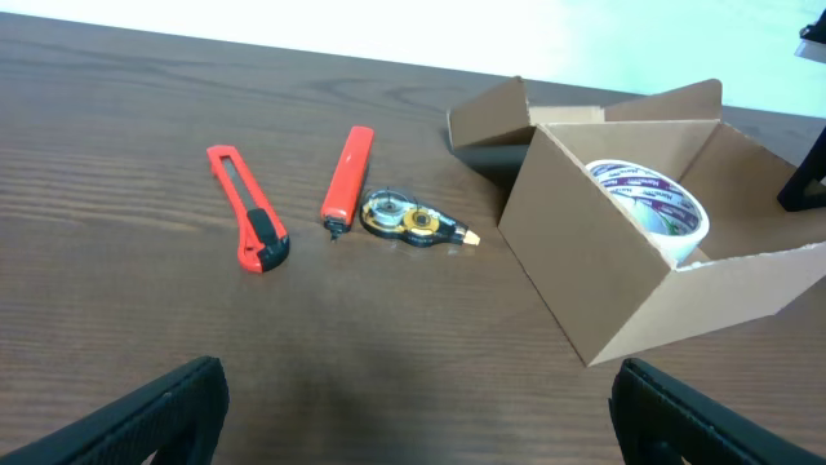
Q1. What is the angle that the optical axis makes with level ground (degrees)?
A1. 43 deg

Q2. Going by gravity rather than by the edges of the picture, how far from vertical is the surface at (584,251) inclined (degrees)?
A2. 0 deg

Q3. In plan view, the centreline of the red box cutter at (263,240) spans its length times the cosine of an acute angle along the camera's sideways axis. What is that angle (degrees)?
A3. 62 deg

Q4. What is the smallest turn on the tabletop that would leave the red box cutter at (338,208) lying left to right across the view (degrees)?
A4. 83 deg

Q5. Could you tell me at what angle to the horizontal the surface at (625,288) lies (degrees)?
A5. 86 deg

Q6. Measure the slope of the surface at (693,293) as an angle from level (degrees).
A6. 89 deg

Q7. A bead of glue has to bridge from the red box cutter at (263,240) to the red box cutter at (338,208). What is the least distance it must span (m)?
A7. 0.025 m

